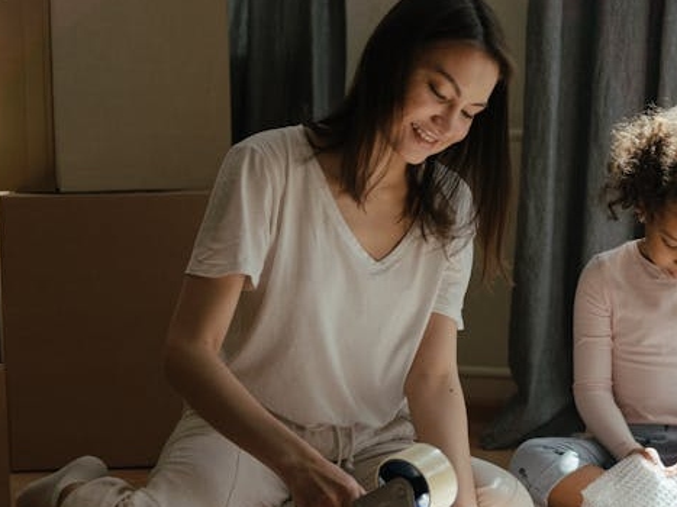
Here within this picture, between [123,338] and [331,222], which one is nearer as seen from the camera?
[331,222]

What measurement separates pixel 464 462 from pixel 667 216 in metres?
0.55

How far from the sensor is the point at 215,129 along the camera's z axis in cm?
222

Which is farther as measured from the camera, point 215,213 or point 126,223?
point 126,223

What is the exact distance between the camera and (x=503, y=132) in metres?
1.53

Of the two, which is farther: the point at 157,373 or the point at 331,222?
the point at 157,373

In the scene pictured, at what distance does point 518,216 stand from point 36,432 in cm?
90

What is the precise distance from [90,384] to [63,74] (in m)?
0.51

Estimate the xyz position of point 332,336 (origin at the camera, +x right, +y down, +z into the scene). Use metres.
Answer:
(-0.01, 0.10, 1.54)

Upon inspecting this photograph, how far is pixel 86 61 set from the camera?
7.11ft

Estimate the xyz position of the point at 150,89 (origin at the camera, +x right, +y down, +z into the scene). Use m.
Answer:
(-0.31, -0.27, 2.19)

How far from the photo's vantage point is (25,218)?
2.17m

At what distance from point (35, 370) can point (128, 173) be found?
0.36m

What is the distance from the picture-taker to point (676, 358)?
1.95m

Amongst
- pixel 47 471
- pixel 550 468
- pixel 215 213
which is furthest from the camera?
pixel 47 471

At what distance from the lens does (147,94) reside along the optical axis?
7.18ft

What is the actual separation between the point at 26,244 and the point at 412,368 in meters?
0.84

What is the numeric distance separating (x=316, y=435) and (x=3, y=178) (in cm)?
96

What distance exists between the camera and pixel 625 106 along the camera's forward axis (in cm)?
225

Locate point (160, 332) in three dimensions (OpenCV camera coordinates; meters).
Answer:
(-0.29, 0.13, 2.19)

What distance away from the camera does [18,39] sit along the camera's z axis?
86.0 inches

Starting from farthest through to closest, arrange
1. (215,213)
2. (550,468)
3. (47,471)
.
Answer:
(47,471), (550,468), (215,213)

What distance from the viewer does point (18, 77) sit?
2.21m
